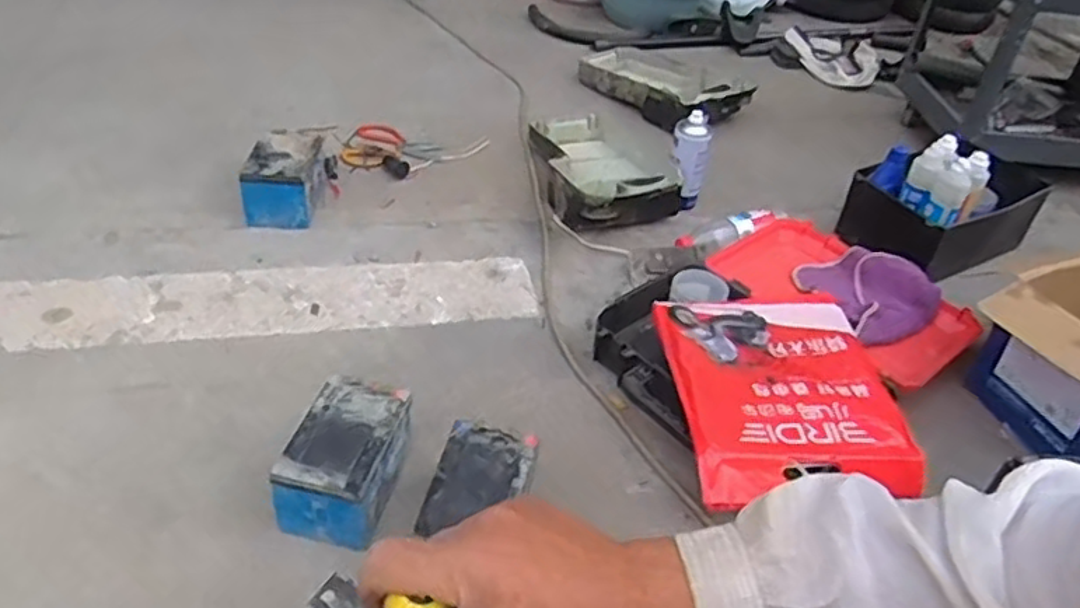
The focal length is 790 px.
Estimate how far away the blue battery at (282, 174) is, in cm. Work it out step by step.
Opposite edges: (282, 131), (282, 230)
Real size ≈ 16.4 cm
Size in pixels = 230 - 131 = 99 px
Depth = focal length × real size / size in pixels = 790 × 16.4 / 99 = 130.9 cm
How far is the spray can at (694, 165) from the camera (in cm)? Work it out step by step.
Opposite edges: (694, 109), (689, 209)
Real size ≈ 17.8 cm
Size in pixels = √((694 - 689)² + (209 - 109)²) = 100 px
Depth = focal length × real size / size in pixels = 790 × 17.8 / 100 = 140.6 cm
